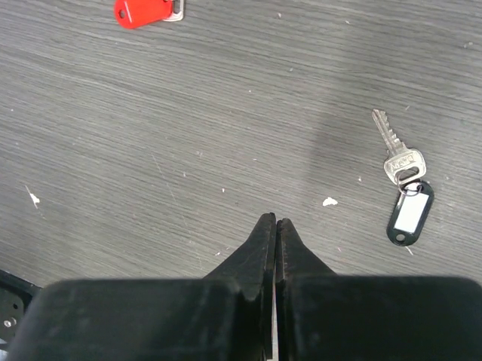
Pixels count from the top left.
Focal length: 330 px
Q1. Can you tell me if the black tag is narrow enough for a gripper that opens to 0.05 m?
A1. yes

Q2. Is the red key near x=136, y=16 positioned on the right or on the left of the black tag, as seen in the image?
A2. left

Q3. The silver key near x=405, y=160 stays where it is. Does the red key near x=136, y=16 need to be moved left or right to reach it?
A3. right

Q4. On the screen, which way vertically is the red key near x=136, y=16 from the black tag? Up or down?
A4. up

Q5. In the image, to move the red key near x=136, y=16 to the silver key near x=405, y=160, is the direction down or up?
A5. down

